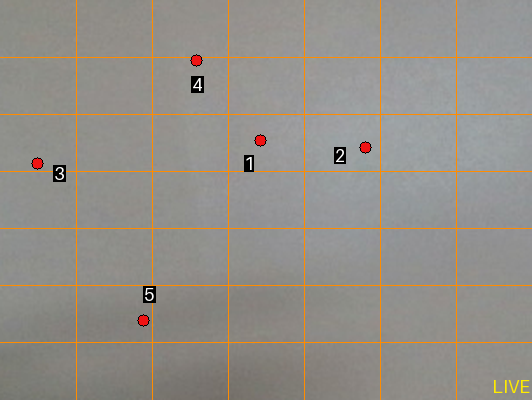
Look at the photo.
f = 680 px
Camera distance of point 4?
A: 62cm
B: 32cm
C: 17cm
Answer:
A: 62cm
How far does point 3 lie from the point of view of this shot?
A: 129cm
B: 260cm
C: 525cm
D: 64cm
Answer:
D: 64cm
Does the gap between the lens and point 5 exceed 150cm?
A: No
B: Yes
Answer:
A: No
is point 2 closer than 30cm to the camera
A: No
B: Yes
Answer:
A: No
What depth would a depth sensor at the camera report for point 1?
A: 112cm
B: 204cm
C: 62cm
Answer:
C: 62cm
